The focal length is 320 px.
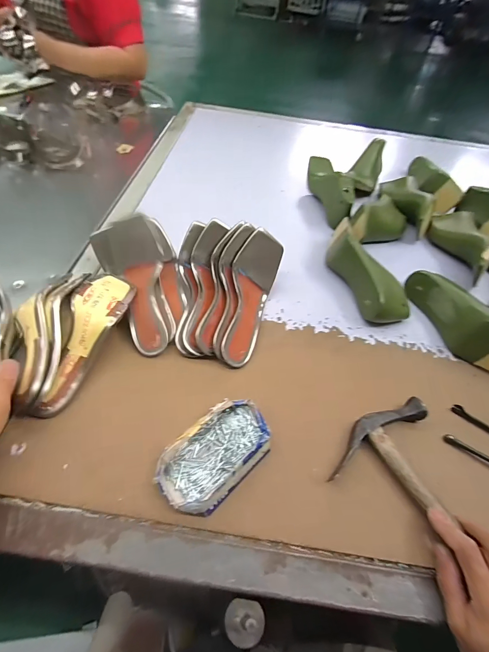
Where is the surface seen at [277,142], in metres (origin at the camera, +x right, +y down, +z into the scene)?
(0.093, -0.513, 0.897)

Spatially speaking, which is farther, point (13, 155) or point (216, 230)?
point (13, 155)

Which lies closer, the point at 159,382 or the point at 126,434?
the point at 126,434

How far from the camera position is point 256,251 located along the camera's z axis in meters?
0.509

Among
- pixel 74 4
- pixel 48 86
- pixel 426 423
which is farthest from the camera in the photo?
pixel 48 86

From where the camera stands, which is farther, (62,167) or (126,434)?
(62,167)

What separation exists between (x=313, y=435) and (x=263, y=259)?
0.896ft

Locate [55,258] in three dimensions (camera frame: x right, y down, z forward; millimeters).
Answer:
(-337, -120, 567)

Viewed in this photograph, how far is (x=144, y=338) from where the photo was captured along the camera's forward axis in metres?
0.447

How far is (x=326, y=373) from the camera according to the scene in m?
0.450

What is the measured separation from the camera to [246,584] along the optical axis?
30.5 cm

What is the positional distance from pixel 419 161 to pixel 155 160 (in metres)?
0.660

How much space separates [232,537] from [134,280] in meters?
0.361

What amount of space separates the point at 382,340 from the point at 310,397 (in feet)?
0.552

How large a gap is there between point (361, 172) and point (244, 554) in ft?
2.578

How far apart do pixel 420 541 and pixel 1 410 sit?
444 mm

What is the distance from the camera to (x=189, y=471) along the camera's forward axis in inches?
13.95

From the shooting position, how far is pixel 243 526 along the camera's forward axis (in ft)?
1.102

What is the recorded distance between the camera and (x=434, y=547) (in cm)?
32.9

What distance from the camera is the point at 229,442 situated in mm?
378

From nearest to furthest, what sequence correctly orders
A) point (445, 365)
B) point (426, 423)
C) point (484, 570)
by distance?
point (484, 570), point (426, 423), point (445, 365)

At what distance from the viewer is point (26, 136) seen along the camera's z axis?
0.744 metres

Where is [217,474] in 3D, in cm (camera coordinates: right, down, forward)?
(-3.0, 16.3, 35.4)
